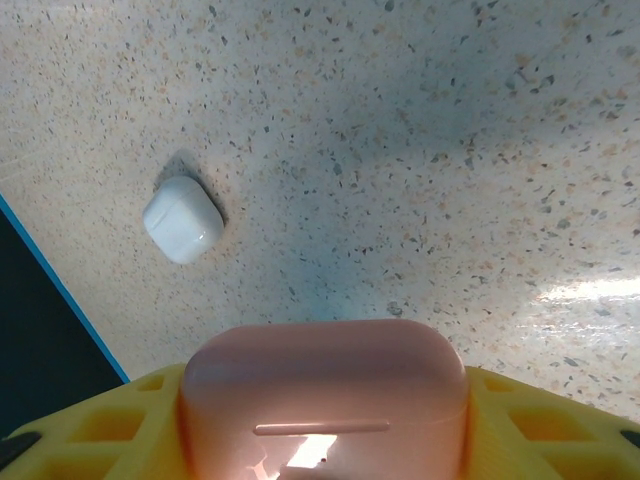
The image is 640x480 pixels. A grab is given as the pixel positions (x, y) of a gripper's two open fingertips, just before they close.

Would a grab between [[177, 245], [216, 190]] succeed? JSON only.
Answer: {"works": true}

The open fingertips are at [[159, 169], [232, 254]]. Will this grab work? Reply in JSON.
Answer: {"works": true}

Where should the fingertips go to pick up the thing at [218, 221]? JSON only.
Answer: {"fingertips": [[145, 162], [228, 279]]}

